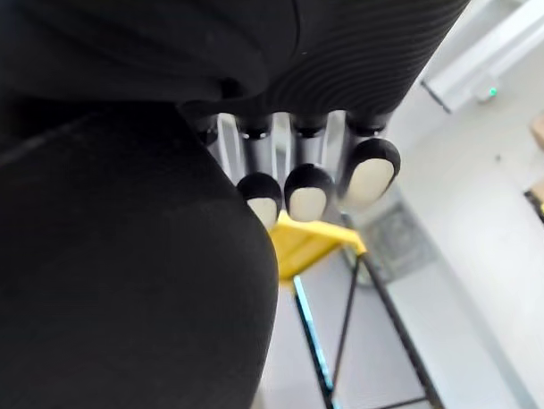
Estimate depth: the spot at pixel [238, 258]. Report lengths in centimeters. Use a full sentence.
Seen from the camera, the spot at pixel [238, 258] lies at a depth of 8 centimeters.
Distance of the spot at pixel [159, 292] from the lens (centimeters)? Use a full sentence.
The spot at pixel [159, 292] lies at roughly 6 centimeters from the camera.
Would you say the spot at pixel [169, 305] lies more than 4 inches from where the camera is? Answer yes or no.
No
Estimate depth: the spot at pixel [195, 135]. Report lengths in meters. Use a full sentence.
In this image, the depth of the spot at pixel [195, 135] is roughly 0.08 meters.
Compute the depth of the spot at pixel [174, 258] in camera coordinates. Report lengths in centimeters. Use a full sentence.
The camera sees the spot at pixel [174, 258] at a depth of 7 centimeters.
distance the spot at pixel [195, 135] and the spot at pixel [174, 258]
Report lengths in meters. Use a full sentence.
In the real scene, the spot at pixel [195, 135] and the spot at pixel [174, 258] are separated by 0.04 meters, point to point.
